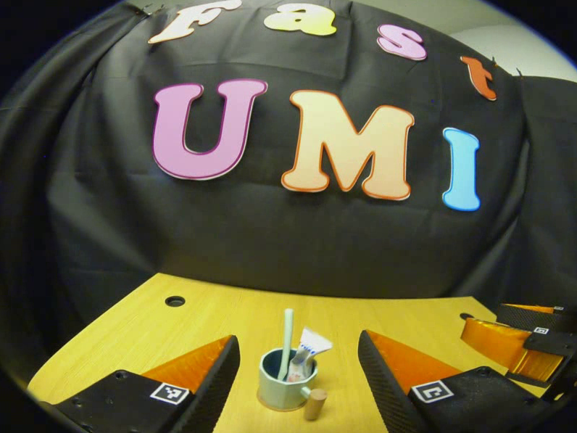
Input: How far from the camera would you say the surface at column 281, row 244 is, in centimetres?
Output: 60.2
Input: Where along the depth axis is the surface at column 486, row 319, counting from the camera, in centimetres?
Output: 45.5
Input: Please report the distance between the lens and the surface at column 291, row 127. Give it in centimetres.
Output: 53.3
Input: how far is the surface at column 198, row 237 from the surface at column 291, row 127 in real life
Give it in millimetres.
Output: 401
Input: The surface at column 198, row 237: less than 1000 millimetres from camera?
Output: Yes
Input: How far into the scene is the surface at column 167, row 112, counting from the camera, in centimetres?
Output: 50.1
